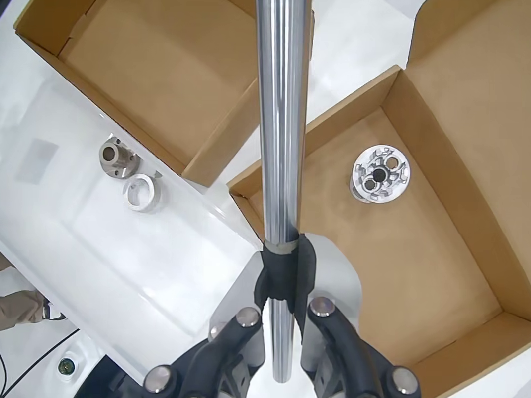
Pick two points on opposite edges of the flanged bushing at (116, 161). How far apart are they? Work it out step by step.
Actual size: about 4.5 cm
Edges: (106, 173), (128, 148)
Apparent size = sqrt((128 - 106)^2 + (173 - 148)^2) = 33 px
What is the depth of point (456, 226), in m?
0.299
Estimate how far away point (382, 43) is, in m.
0.291
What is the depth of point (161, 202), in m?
0.315
